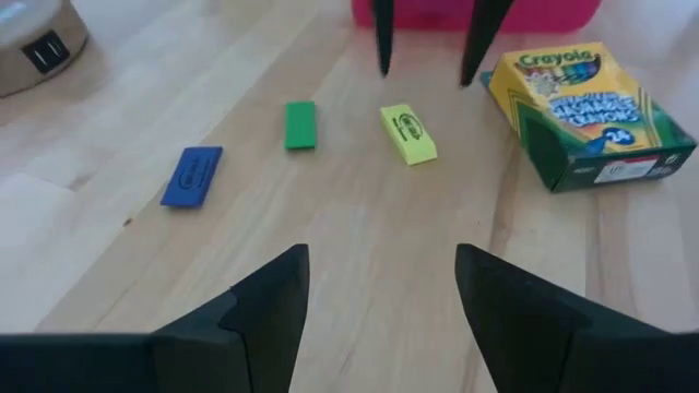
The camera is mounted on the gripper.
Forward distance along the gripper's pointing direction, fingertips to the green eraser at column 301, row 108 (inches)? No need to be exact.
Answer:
6 inches.
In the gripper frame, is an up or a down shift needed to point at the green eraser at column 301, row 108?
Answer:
Move the gripper up.
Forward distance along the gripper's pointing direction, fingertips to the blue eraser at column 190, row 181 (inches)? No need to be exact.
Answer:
4 inches.
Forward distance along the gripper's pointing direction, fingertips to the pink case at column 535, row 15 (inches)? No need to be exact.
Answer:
9 inches.
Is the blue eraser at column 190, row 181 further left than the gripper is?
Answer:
yes
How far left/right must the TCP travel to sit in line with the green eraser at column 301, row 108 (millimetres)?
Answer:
Close to 45 millimetres to the left.
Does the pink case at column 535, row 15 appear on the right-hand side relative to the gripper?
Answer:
yes
